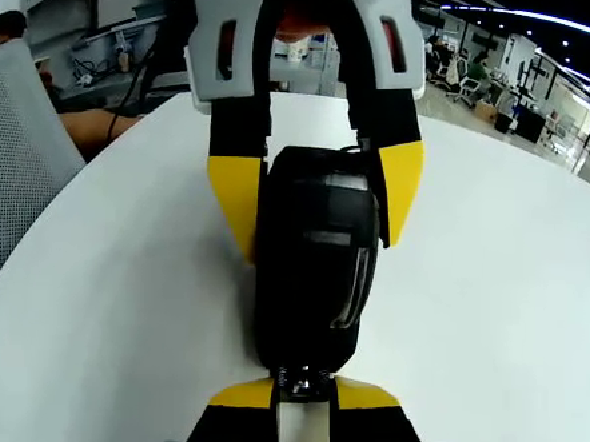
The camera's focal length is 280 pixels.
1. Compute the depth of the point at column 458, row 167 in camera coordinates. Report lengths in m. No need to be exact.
0.32 meters.
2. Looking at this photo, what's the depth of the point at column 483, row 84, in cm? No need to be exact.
The camera is 404 centimeters from the point at column 483, row 84.
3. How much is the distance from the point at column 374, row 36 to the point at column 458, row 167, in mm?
291 millimeters
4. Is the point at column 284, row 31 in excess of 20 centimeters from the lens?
No
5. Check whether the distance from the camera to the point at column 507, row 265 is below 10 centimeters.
No
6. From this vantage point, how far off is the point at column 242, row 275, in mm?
Roughly 169 millimeters.
